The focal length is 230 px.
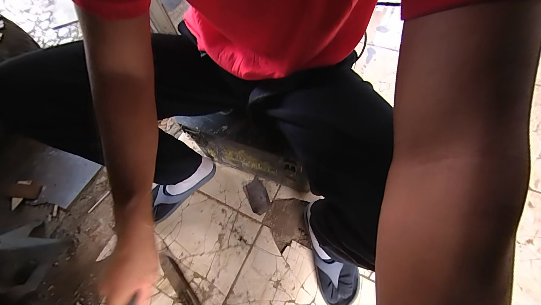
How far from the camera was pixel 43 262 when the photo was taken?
0.62 meters

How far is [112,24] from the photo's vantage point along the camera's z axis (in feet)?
0.83

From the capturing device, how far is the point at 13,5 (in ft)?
3.73

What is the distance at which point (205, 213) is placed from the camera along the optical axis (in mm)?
664

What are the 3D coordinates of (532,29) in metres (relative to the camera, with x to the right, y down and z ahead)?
(0.151, -0.071, 0.131)

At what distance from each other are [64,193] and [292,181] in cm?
72.4

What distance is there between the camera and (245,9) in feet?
0.87

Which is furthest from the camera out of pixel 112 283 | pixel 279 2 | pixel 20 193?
pixel 20 193

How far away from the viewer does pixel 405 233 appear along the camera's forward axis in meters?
0.15

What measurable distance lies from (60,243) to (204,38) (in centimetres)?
72.8

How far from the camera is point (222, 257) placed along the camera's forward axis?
0.61 meters

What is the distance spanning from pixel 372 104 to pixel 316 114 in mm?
81

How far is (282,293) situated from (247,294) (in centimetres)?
8.9

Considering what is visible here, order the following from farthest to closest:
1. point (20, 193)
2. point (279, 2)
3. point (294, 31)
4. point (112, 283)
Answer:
1. point (20, 193)
2. point (112, 283)
3. point (294, 31)
4. point (279, 2)

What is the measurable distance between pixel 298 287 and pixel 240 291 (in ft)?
0.48

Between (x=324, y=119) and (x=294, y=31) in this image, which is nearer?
(x=294, y=31)

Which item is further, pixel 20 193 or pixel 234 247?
pixel 20 193

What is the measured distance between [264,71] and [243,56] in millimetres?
43

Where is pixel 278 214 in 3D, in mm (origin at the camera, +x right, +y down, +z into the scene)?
(24, 177, 653)

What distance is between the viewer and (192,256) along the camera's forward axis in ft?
2.02

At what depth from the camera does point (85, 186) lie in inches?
28.52

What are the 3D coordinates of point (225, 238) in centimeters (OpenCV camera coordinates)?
(-12.4, 23.7, 62.9)

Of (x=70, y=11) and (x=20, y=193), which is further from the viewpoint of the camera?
(x=70, y=11)
